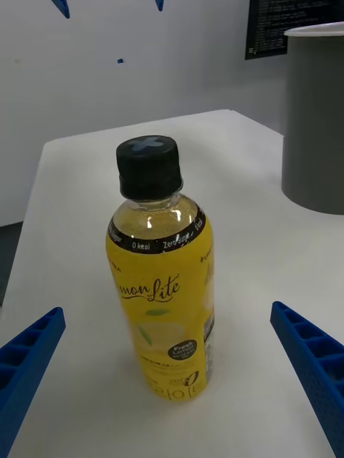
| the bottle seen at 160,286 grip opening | 2.3 in |
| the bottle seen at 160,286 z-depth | 5.7 in |
